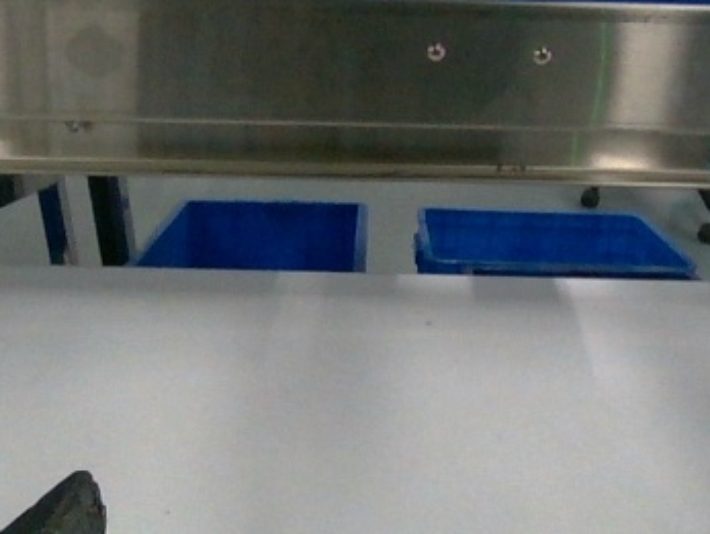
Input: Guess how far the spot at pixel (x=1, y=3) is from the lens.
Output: It's about 17.5 in away.
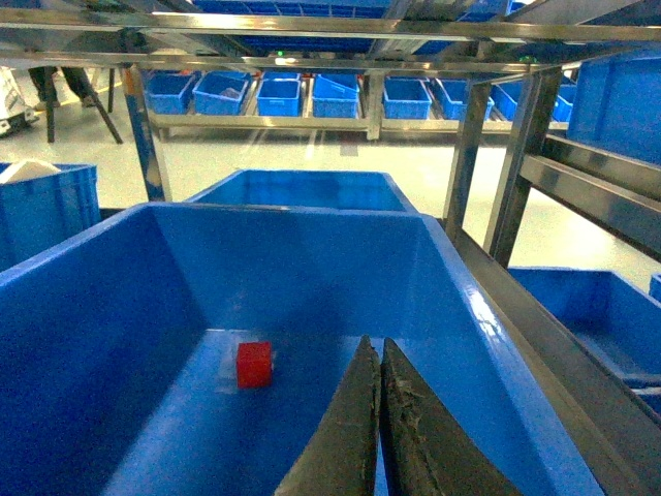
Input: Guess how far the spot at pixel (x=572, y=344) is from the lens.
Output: It's about 19.2 in away.
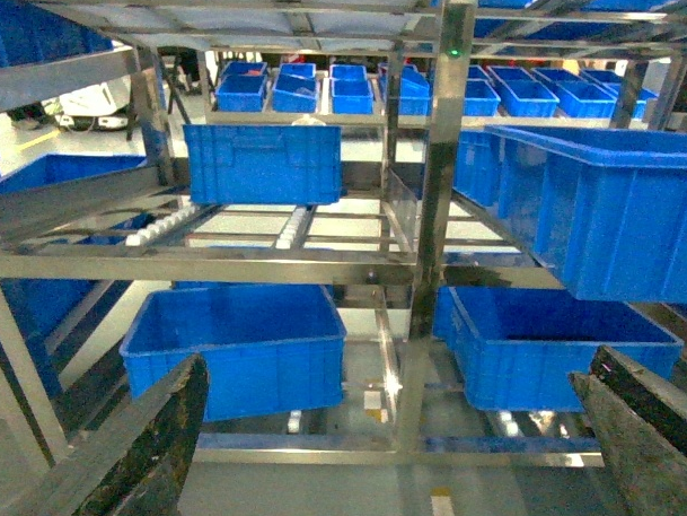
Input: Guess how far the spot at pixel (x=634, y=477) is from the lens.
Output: It's about 3.3 in away.
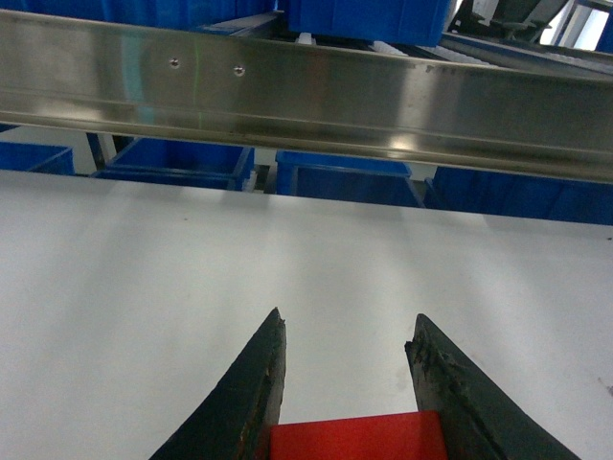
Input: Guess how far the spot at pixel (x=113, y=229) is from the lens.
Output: It's about 15.8 in away.
